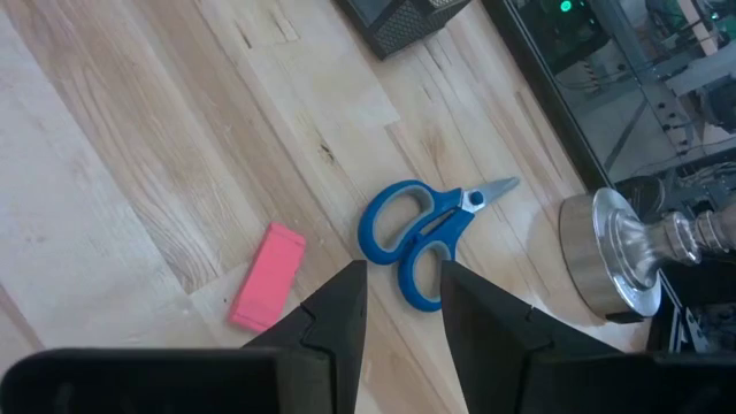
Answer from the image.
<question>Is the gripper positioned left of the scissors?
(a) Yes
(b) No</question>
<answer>a</answer>
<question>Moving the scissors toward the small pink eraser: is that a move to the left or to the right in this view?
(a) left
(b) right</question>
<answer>a</answer>
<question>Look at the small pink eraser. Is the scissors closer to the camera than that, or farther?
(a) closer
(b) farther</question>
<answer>b</answer>
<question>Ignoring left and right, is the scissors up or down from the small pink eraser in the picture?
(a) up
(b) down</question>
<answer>a</answer>
